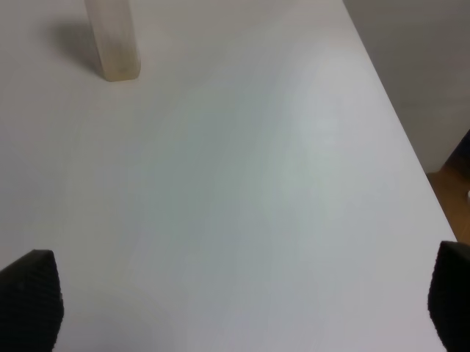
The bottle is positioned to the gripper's left.
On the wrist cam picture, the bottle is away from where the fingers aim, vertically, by 0.048 meters up.
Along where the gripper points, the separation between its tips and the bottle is 0.372 meters.
